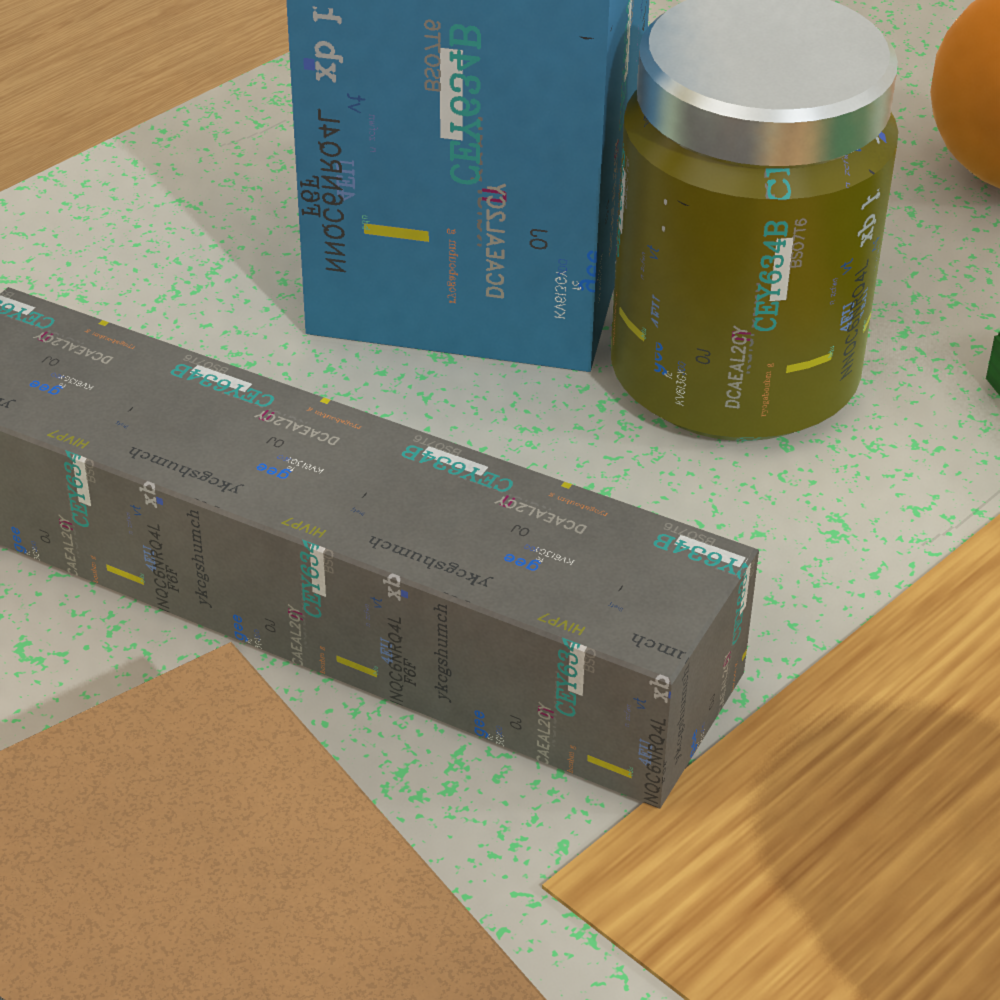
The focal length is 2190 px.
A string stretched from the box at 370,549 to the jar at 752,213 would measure 0.117 m.
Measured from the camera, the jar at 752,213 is 0.484 m away.
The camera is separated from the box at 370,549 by 0.446 m.
